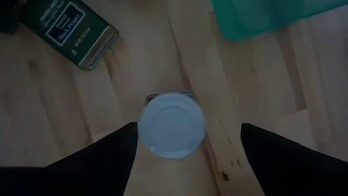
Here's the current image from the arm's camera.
Input: Tell me the along-axis distance from the gripper's tips to the dark tin at (68, 30). Reply in plain English.
Output: The dark tin at (68, 30) is 10.2 cm ahead.
Input: how far sideways is the dark tin at (68, 30) from the tool tip
Reply in plain English.
Output: Something like 12.4 cm left.
Input: Determine, in the wrist camera frame, whether the TCP must shift up or down to point straight at the dark tin at (68, 30). Reply in plain English.
Output: That's a move up.
